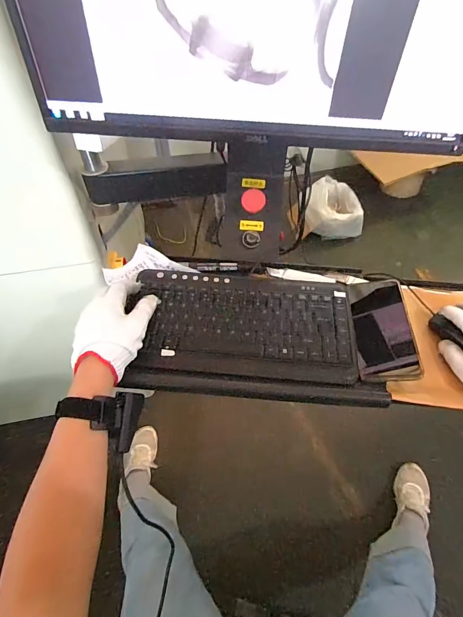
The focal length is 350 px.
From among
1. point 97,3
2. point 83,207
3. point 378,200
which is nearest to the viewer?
point 97,3

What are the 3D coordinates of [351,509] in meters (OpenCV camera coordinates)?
(0.386, 0.648, 1.117)

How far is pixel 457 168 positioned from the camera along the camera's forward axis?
75.53 inches

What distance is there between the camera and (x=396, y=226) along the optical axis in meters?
2.022

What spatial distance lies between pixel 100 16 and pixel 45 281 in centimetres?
92.4

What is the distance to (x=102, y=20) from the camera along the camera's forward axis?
0.386 m

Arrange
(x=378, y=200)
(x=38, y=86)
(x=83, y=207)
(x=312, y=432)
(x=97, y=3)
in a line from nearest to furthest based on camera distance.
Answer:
(x=97, y=3)
(x=38, y=86)
(x=83, y=207)
(x=312, y=432)
(x=378, y=200)

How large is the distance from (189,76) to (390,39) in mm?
229

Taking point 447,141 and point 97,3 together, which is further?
point 447,141

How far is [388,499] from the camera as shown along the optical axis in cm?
109.0

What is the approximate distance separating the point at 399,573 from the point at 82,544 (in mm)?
663

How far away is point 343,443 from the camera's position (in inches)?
46.83

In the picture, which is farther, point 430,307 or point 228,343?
point 430,307

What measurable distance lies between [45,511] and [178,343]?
226mm

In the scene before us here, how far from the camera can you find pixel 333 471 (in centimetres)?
117.6

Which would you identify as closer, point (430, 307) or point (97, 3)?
point (97, 3)

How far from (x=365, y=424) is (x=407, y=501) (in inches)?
9.81

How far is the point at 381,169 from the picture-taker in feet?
5.917

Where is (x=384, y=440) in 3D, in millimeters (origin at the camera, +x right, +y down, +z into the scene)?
(507, 438, 1153)

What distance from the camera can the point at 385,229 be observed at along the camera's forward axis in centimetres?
202.2

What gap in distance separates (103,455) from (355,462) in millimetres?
1027

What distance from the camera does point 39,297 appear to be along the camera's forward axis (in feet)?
3.766

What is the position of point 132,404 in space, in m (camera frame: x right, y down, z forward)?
(-0.121, 0.118, 0.434)
